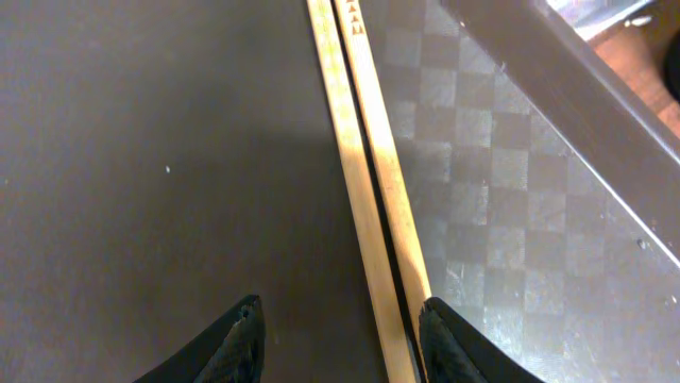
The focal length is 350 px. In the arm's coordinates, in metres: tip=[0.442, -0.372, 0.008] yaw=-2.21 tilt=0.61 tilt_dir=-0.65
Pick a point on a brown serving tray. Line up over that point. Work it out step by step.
Brown serving tray: pixel (139, 160)
Going straight down, the gripper lands at: (339, 307)
Gap right in the picture ≈ -0.066 m
Gap up in the picture ≈ 0.045 m
Picture right, in the arm's axes = (cos(yaw), sin(yaw)) = (cos(-2.21), sin(-2.21)) = (-0.597, -0.803)
Picture up, in the arm's axes = (-sin(yaw), cos(yaw)) = (0.803, -0.597)
Move = gap right × picture right + gap up × picture up = -0.066 × (-0.597, -0.803) + 0.045 × (0.803, -0.597) = (0.076, 0.026) m
New position = tip + move = (0.442, -0.372) + (0.076, 0.026) = (0.518, -0.346) m
Distance to move = √(0.076² + 0.026²) = 0.080 m
Lined up before the move (within 0.02 m)? 0.080 ≥ 0.02, so no
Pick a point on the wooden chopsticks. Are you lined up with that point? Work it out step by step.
Wooden chopsticks: pixel (371, 213)
Going straight down, the gripper lands at: (339, 307)
Gap right in the picture ≈ 0.010 m
Gap up in the picture ≈ 0.029 m
Picture right, in the arm's axes = (cos(yaw), sin(yaw)) = (cos(-2.21), sin(-2.21)) = (-0.597, -0.803)
Picture up, in the arm's axes = (-sin(yaw), cos(yaw)) = (0.803, -0.597)
Move = gap right × picture right + gap up × picture up = 0.010 × (-0.597, -0.803) + 0.029 × (0.803, -0.597) = (0.017, -0.025) m
New position = tip + move = (0.442, -0.372) + (0.017, -0.025) = (0.459, -0.397) m
Distance to move = √(0.017² + (-0.025)²) = 0.030 m
Lined up (within 0.02 m)? 0.030 ≥ 0.02, so no
